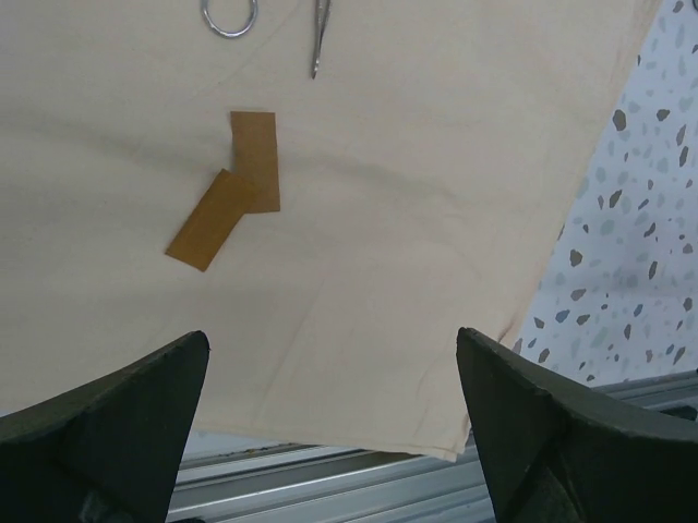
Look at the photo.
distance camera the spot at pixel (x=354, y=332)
around 0.302 meters
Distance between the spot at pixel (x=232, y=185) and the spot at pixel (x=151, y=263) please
around 0.062 meters
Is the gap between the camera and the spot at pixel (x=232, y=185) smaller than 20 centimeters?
no
